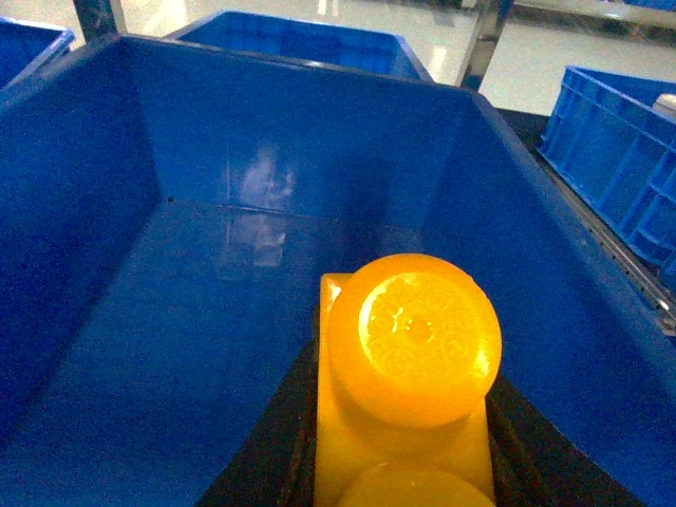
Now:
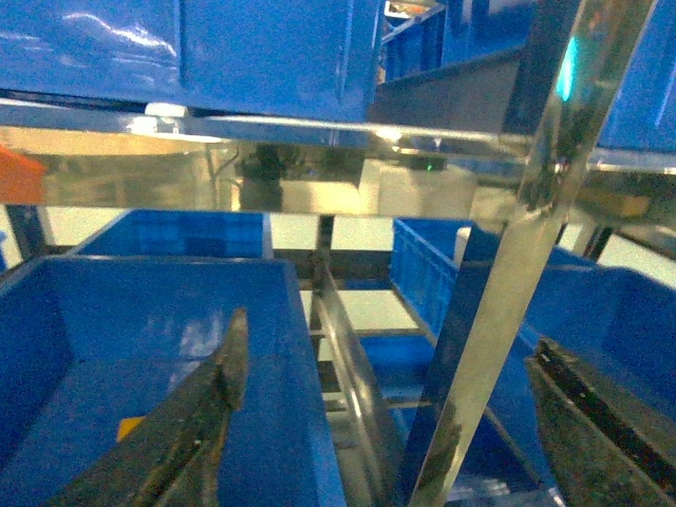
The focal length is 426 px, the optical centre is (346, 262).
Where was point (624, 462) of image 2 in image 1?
on the gripper
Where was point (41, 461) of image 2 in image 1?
[127, 327]
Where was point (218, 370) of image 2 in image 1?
on the gripper
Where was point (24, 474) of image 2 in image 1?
[107, 343]
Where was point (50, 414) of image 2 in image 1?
[134, 264]
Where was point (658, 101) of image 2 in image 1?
out of view
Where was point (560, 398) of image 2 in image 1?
on the gripper
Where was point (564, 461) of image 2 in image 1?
on the gripper
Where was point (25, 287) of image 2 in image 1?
[95, 68]
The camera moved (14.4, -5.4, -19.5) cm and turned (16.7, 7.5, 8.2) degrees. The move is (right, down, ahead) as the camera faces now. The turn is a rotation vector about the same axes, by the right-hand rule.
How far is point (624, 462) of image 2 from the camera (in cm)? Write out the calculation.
Match in image 1: it moves with the camera, so can't triangulate
Estimated depth ≈ 7.2 cm
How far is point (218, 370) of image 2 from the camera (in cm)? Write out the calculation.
Match in image 1: it moves with the camera, so can't triangulate
Estimated depth ≈ 8.4 cm
